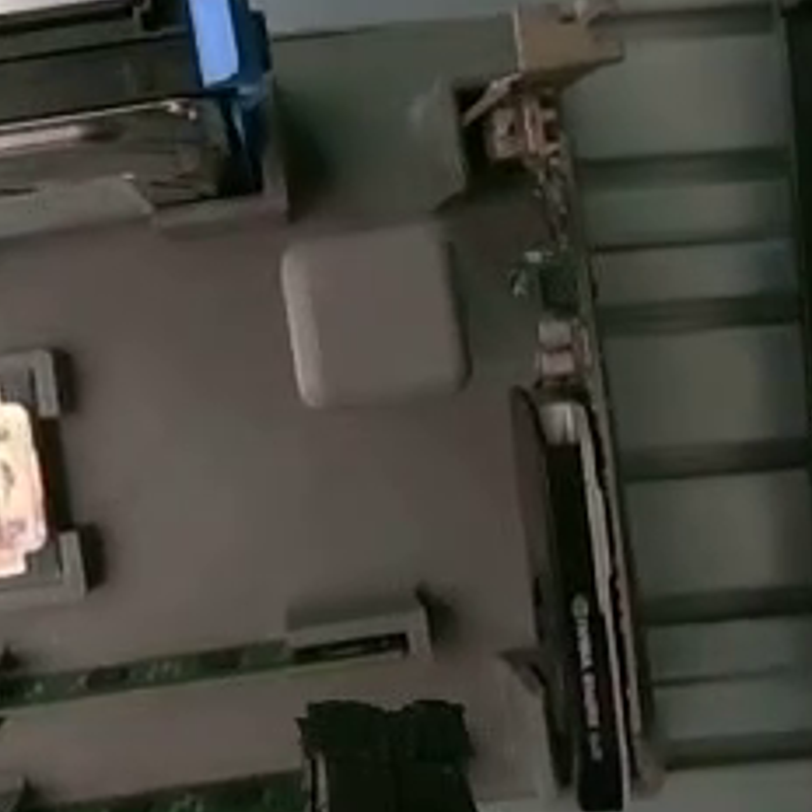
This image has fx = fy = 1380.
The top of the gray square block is 14.4 cm above the table.
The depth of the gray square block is 22.9 cm.
